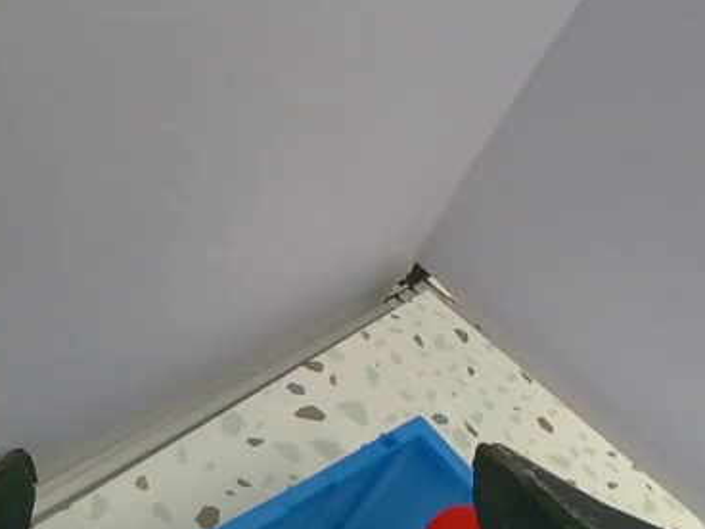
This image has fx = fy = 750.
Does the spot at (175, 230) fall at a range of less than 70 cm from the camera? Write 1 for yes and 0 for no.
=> 1
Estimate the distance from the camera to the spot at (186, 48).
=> 33 cm
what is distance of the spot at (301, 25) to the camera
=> 38 cm
